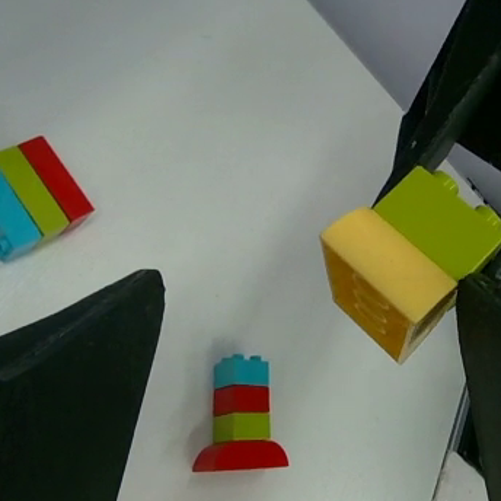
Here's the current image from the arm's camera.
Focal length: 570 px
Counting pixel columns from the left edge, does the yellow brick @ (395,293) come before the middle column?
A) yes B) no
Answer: B
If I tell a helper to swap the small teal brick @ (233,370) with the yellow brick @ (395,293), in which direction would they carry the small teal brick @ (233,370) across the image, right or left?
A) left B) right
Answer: B
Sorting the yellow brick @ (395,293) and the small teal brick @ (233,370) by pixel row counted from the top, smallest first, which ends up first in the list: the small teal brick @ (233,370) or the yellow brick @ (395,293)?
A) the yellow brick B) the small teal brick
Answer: A
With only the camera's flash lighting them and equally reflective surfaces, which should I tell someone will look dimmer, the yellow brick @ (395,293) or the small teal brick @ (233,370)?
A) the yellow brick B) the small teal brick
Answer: B
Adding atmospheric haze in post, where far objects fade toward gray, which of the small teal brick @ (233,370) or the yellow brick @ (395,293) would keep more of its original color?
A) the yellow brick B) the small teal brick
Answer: A
